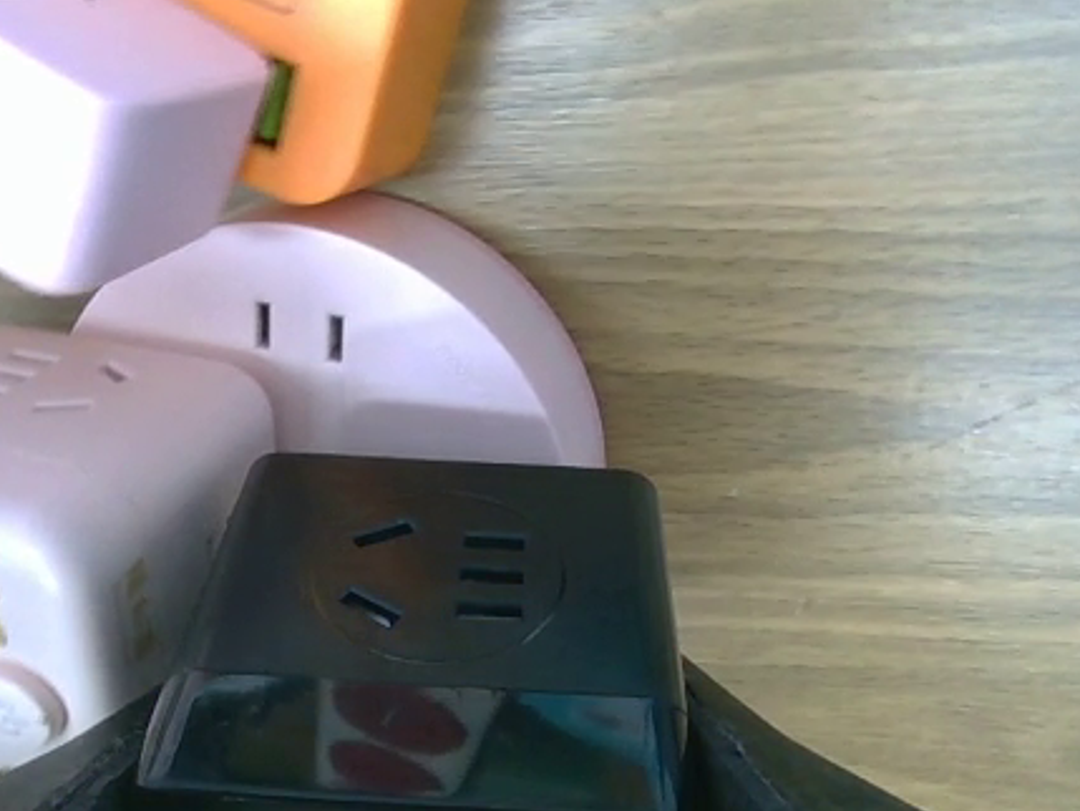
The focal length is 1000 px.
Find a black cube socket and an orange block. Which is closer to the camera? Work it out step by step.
Black cube socket: pixel (411, 756), depth: about 10.3 cm
Orange block: pixel (356, 16), depth: about 13.1 cm
Depths: 10.3 < 13.1
Closer: black cube socket
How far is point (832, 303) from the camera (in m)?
0.16
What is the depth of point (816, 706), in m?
0.20
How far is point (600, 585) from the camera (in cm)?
12.2
